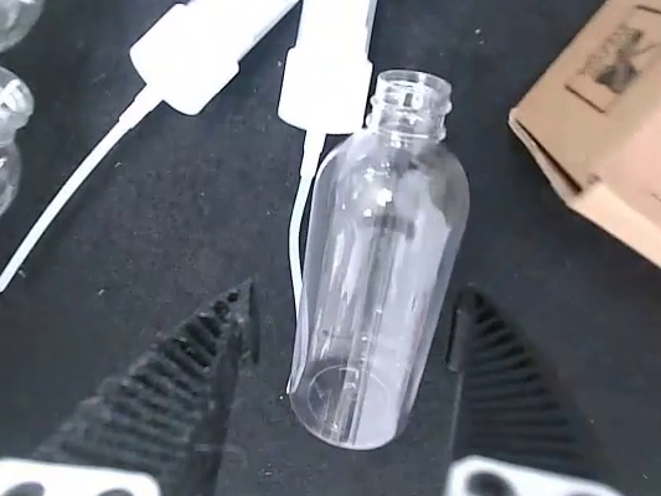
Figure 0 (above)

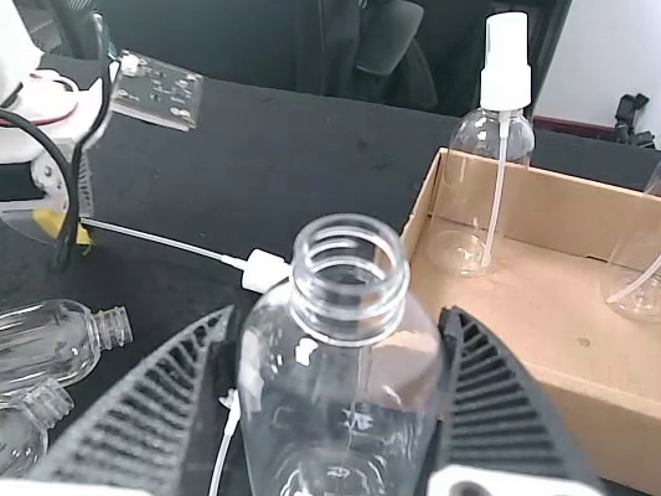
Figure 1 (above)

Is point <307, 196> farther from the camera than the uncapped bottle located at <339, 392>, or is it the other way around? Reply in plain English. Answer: Farther: point <307, 196>
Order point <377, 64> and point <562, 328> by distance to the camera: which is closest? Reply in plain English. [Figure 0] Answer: point <377, 64>
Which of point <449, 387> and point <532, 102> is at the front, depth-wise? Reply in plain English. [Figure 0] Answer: Closer: point <532, 102>
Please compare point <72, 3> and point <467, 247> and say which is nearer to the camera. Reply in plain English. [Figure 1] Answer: That's point <467, 247>.
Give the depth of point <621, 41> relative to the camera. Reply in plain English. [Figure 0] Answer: It's about 5.5 inches away.
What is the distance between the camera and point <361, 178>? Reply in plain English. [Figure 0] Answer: Close to 5.9 inches.
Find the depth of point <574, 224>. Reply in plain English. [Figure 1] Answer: Its depth is about 13.9 inches.
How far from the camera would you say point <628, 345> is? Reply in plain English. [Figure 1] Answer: Somewhere near 12.4 inches.
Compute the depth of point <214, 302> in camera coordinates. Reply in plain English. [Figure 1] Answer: Depth: 12.5 inches.
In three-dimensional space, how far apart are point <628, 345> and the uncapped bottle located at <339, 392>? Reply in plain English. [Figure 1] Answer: It comes to 10.4 inches.
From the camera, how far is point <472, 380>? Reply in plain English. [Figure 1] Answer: It's 4.1 inches away.
